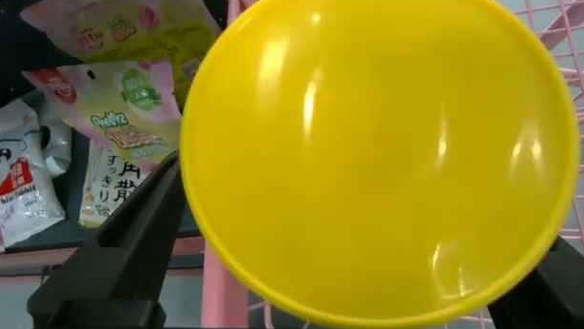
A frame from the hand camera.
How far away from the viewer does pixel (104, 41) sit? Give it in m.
0.315 m, roughly.
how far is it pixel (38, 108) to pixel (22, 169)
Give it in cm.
Roughly 10.7 cm in a straight line.
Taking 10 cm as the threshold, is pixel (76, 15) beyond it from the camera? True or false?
True.
